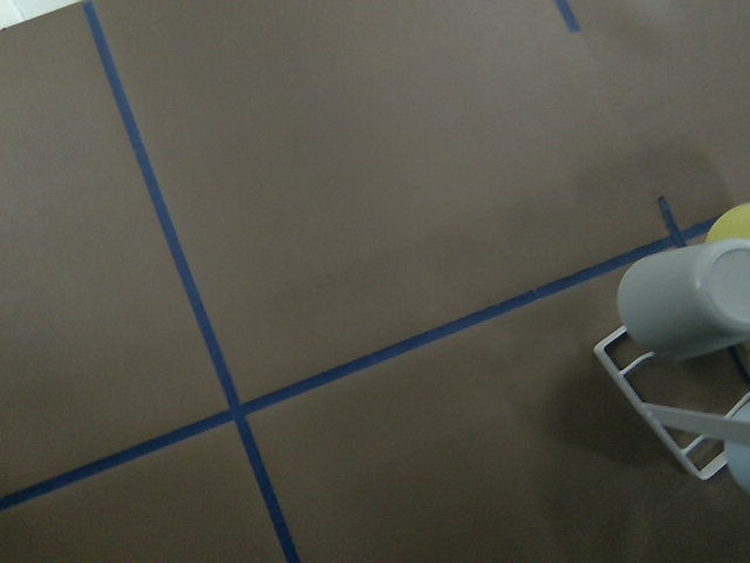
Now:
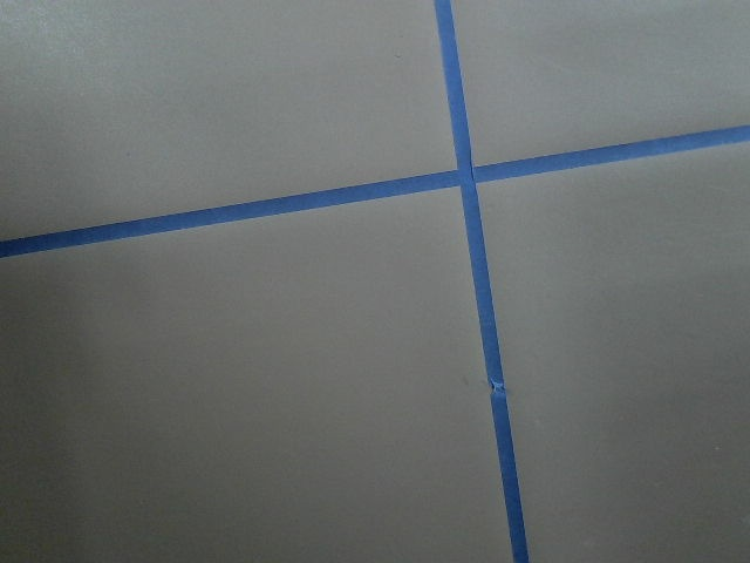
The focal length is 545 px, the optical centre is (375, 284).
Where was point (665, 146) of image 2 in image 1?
[378, 357]
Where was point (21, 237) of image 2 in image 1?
out of view
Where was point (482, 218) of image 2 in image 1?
[255, 442]
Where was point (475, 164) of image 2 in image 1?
[241, 402]
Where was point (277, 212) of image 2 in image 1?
[98, 474]
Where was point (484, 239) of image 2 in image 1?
[260, 458]
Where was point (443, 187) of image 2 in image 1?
[221, 425]
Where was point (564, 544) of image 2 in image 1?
out of view
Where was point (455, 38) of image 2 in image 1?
[209, 315]
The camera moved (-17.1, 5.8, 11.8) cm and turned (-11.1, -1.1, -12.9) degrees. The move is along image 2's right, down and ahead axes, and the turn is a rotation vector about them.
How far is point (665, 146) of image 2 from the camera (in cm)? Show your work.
Same point in image 1: (378, 357)
Lens distortion: small
With the camera's turn undone = (378, 357) rotated by (11.1, 1.1, 12.9) degrees = (384, 252)
Shift in x = 384 - 665 = -281 px
Pixels from centre = 384 - 375 = 9 px
Depth = (focal length * move right - pixels from centre * move ahead) / shift = (545 * (-17.1) - 9 * 11.8) / (-281) = (-9319.5 - 106.2) / (-281) = -9425.7 / (-281) = 33.5 cm
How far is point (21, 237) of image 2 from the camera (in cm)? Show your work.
Same point in image 1: out of view, so can't triangulate
Depth by eye ≈ 34.2 cm
